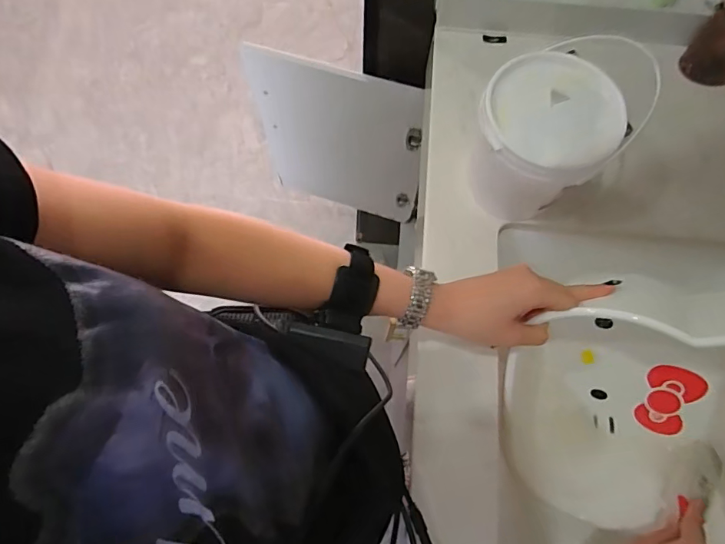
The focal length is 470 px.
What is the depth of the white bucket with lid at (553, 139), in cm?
48.2
